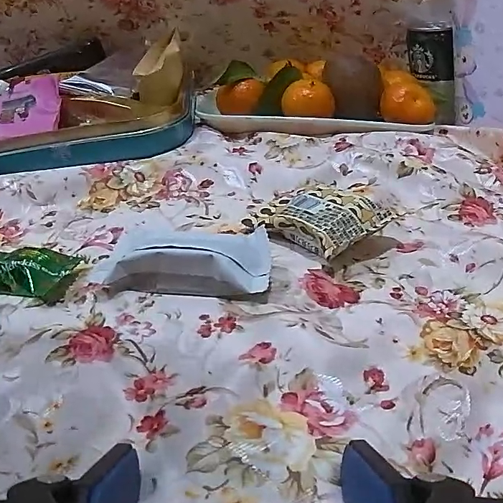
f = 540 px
The width across the pale packet at x=177, y=260 works out to one inch.
In real life, the pale packet at x=177, y=260 is about three inches long.
As the crow flies, the pale packet at x=177, y=260 to the can at x=428, y=40 is thirteen inches.
For the pale packet at x=177, y=260 versus the can, the deeper object is the can.
The estimated depth of the green candy at x=29, y=270 from the camera is nine inches.
